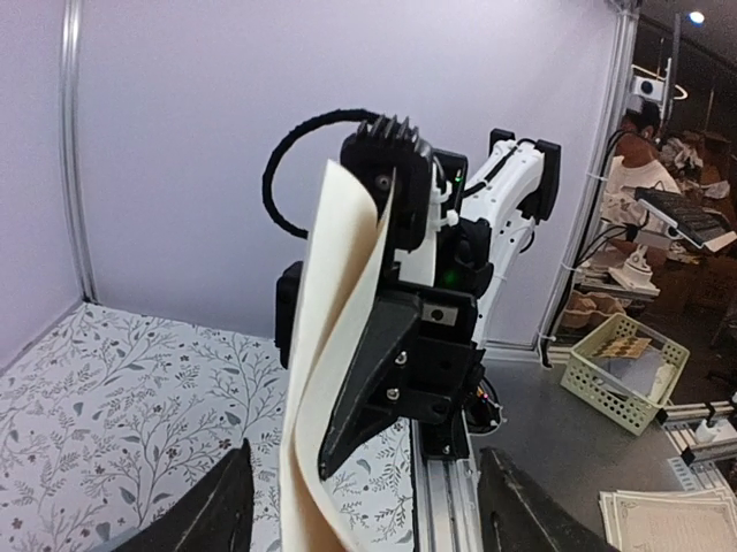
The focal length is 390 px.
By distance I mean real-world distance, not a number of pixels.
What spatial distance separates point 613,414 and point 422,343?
60.7 centimetres

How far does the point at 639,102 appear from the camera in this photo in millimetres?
539

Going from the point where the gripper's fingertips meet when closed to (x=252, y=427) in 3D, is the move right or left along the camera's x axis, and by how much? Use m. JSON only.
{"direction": "left", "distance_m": 0.161}

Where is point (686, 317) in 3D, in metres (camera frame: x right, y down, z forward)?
(2.979, 0.433, 2.782)

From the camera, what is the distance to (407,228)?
161 millimetres

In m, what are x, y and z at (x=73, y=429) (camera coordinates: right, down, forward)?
(-0.423, 0.229, 0.429)

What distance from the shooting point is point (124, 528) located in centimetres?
32.6

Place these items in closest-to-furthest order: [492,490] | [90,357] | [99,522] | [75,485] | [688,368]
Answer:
[492,490]
[99,522]
[75,485]
[90,357]
[688,368]

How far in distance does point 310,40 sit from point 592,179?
0.543m

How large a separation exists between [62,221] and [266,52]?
550 mm

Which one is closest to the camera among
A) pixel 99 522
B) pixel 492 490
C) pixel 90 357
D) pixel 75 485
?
pixel 492 490

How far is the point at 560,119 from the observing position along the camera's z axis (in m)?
0.588

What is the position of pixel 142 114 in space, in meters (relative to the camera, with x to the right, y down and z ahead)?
(-0.416, -0.293, 0.613)

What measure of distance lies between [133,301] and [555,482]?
89.2 centimetres

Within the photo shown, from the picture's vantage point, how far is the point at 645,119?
549 millimetres

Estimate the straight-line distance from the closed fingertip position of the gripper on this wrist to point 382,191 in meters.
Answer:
0.101

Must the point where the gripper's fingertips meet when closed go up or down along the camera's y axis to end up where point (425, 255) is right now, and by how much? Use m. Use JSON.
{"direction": "up", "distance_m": 0.060}

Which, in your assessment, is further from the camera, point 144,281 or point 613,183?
point 144,281

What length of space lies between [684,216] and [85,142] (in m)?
1.107

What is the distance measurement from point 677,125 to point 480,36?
377.6 centimetres

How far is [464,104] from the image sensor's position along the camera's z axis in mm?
593

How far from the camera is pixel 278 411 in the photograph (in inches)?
21.85

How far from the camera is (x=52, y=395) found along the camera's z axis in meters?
0.470

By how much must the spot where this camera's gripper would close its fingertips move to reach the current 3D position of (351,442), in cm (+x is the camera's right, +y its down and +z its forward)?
(-0.6, 1.5, 5.1)

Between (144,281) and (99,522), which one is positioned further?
(144,281)

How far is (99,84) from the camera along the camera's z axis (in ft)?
1.922

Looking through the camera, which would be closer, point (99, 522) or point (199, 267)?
point (99, 522)
